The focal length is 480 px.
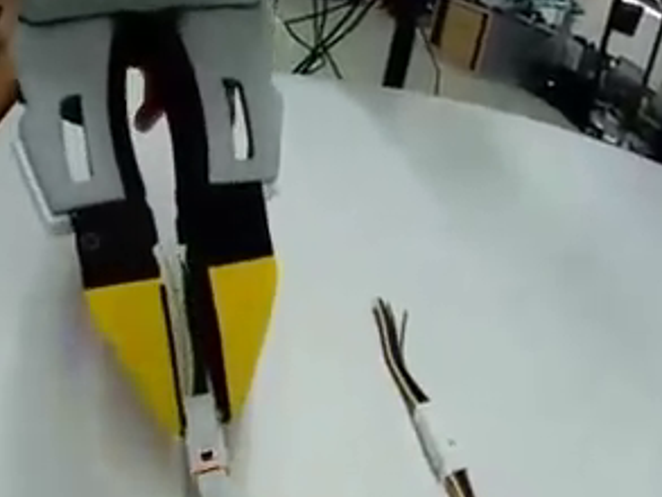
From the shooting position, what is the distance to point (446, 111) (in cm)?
55.8

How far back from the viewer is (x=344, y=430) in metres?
0.18

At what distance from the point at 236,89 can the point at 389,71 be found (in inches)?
25.75

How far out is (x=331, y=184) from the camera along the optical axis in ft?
1.09

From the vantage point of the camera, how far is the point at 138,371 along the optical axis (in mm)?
118

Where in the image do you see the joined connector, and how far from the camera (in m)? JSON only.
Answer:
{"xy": [206, 457], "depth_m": 0.123}

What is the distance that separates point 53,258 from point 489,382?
0.23 metres

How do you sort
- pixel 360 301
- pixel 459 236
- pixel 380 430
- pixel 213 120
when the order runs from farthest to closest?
1. pixel 459 236
2. pixel 360 301
3. pixel 380 430
4. pixel 213 120

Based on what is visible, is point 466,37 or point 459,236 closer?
point 459,236

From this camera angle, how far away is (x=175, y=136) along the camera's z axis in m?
0.14

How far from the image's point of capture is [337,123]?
43.6cm

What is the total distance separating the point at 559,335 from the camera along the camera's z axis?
260 mm

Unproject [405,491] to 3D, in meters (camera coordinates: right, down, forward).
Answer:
(0.032, 0.088, 0.161)

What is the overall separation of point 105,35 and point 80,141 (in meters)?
0.03

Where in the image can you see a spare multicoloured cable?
[448,455]

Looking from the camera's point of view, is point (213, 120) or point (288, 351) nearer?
point (213, 120)

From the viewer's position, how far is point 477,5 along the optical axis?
4.14 m

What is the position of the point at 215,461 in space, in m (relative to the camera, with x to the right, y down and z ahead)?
(-0.031, 0.060, 0.122)

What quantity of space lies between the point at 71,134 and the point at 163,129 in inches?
9.84
